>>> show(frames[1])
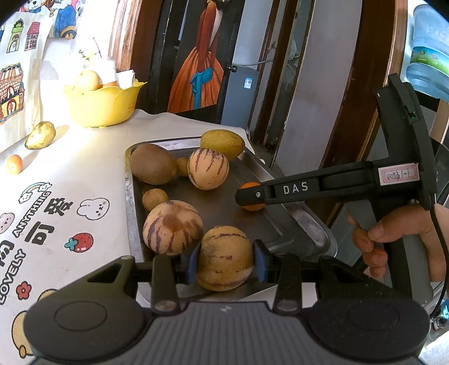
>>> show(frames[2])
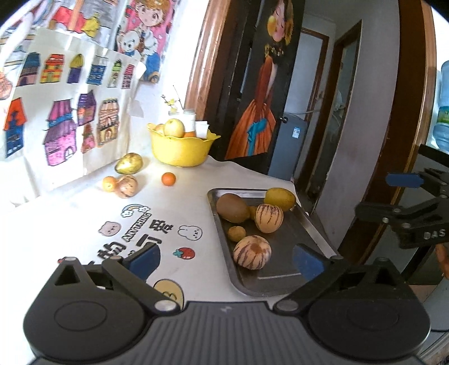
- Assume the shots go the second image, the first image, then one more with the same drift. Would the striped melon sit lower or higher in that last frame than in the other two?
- Higher
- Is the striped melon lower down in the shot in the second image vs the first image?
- Yes
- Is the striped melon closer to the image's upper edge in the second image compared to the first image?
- No
